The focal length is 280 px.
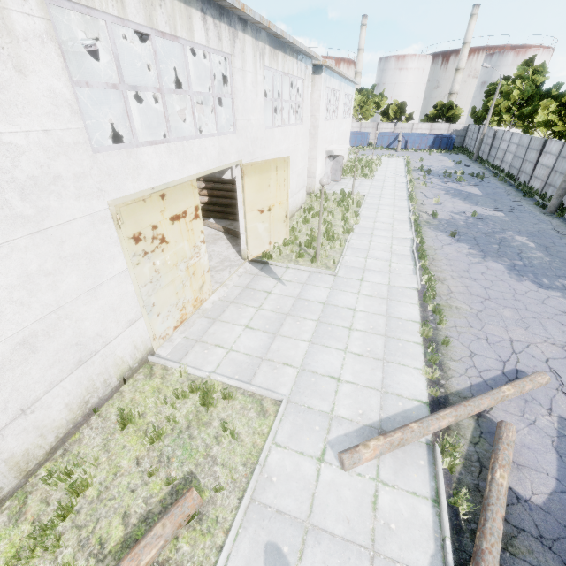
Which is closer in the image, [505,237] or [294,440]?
[294,440]

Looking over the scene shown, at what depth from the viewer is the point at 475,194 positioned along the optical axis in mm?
22375

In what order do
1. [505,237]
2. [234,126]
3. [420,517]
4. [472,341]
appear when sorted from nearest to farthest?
[420,517], [472,341], [234,126], [505,237]

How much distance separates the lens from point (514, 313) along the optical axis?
919 centimetres

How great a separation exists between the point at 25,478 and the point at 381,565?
602 cm

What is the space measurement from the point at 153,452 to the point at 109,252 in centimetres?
400

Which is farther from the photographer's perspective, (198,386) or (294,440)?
(198,386)

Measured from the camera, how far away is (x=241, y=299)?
9.79 metres

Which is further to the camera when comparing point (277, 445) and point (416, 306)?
point (416, 306)

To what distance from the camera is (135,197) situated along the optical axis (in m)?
6.04

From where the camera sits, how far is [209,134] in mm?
8203

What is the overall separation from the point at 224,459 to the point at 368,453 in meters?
2.67

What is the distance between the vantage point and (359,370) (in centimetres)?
713

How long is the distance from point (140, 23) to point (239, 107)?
419 cm

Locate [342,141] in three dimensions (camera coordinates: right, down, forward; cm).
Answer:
(619, -1473, 2936)

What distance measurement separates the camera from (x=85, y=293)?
5383 mm

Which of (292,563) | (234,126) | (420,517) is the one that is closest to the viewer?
(292,563)

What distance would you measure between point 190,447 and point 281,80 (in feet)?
45.9

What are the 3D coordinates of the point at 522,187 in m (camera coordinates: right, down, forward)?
(19.53, -7.84, 23.11)

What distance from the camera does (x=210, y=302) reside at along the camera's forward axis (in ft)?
31.4

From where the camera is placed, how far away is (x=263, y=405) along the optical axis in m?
6.28

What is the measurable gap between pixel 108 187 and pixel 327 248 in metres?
9.56

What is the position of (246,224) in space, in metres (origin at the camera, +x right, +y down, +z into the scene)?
(-1.45, -2.32, 11.19)
